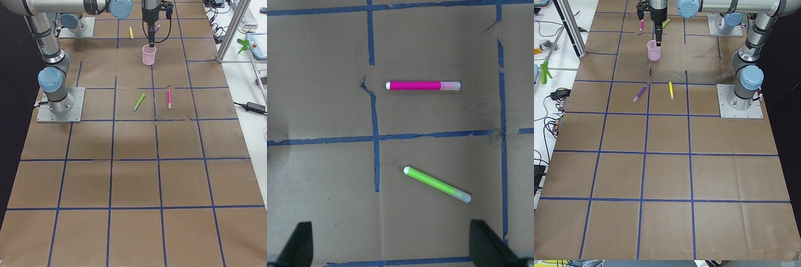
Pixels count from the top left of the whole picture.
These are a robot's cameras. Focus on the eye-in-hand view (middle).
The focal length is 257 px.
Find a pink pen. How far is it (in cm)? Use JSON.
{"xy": [422, 85], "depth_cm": 46.6}
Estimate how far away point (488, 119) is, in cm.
47.8
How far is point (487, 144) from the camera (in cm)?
48.0
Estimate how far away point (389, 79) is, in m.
0.48
